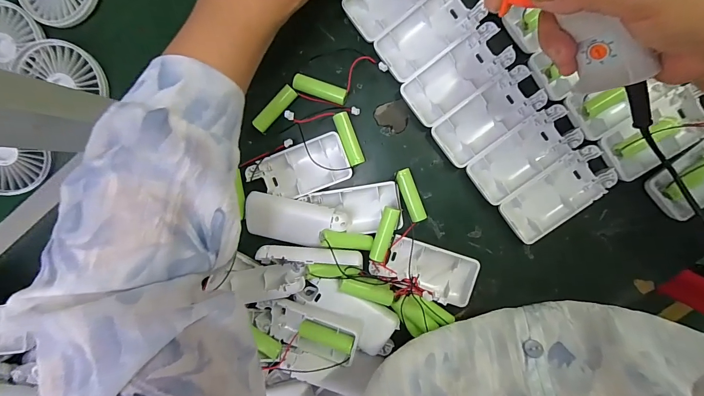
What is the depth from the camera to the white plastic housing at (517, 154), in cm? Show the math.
Edges: (471, 180), (566, 111)
True size across the view ≈ 10.3 cm
Size in pixels = √((566 - 471)² + (180 - 111)²) = 117 px
Focal length ≈ 330 px
Distance = focal length · true size / size in pixels = 330 · 10.3 / 117 = 29.1 cm
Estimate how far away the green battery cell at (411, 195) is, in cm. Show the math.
Edges: (400, 169), (420, 222)
True size across the view ≈ 5.2 cm
Size in pixels = √((420 - 400)² + (222 - 169)²) = 57 px
Distance = focal length · true size / size in pixels = 330 · 5.2 / 57 = 30.1 cm
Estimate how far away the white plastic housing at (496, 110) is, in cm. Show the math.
Edges: (437, 144), (529, 73)
True size across the view ≈ 10.3 cm
Size in pixels = √((529 - 437)² + (144 - 73)²) = 116 px
Distance = focal length · true size / size in pixels = 330 · 10.3 / 116 = 29.3 cm
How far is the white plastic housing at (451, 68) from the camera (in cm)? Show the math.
Edges: (405, 101), (499, 29)
True size across the view ≈ 10.4 cm
Size in pixels = √((499 - 405)² + (101 - 29)²) = 118 px
Distance = focal length · true size / size in pixels = 330 · 10.4 / 118 = 29.1 cm
